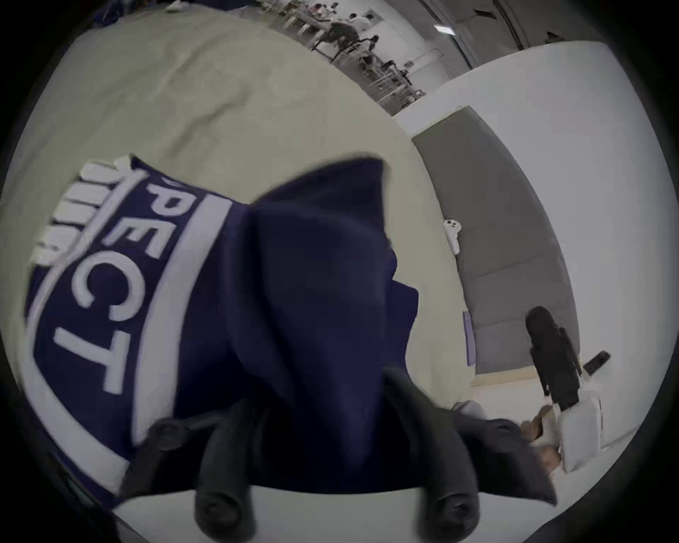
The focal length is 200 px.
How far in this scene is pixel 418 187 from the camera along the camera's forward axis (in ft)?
1.766

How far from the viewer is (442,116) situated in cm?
72.1

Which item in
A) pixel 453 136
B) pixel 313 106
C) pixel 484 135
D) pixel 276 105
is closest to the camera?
pixel 276 105

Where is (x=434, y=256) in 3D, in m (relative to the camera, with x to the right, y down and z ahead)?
(0.225, -0.037, 0.446)

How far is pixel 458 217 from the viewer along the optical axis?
633 millimetres

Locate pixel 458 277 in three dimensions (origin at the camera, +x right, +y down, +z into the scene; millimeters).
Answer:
(381, 16, 578)

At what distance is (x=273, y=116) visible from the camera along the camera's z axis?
0.198 meters

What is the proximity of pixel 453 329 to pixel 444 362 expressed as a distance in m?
0.112

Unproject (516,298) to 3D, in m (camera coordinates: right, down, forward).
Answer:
(0.530, 0.080, 0.449)

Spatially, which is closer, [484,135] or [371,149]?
[371,149]

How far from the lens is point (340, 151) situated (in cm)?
28.2

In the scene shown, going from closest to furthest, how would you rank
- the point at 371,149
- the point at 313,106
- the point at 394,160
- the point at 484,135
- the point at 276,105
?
the point at 276,105, the point at 313,106, the point at 371,149, the point at 394,160, the point at 484,135

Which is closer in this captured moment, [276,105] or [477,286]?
[276,105]

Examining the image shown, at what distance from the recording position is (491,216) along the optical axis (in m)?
0.540

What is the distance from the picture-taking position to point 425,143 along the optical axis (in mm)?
786

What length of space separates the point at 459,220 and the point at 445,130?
49.0cm

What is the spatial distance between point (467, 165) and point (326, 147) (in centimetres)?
68.0

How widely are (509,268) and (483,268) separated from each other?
9.0 centimetres

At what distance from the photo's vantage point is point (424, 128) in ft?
2.637

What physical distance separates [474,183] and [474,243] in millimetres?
240

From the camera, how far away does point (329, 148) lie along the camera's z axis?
0.262 meters

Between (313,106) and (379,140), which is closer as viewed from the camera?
(313,106)
